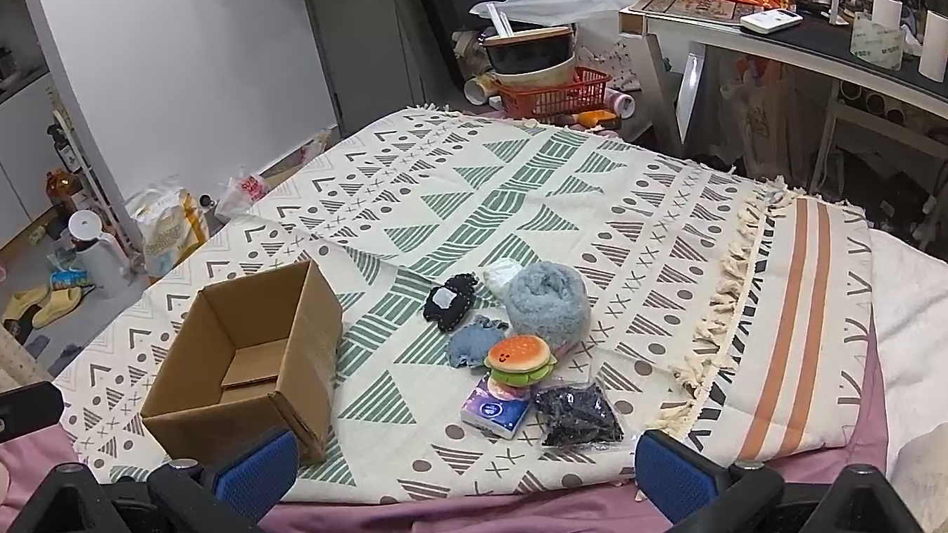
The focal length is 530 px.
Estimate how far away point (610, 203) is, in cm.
66.5
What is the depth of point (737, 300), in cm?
51.8
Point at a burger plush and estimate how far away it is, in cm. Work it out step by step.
Pixel: (518, 360)
Edges: (490, 371), (550, 350)
Apparent size = sqrt((550 - 490)**2 + (371 - 350)**2) = 64 px
True size ~ 5.5 cm
Distance from the camera = focal length * true size / apparent size = 530 * 5.5 / 64 = 45.5 cm
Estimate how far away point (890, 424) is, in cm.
38.3
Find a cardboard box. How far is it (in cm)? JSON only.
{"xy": [248, 367], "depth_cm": 56.8}
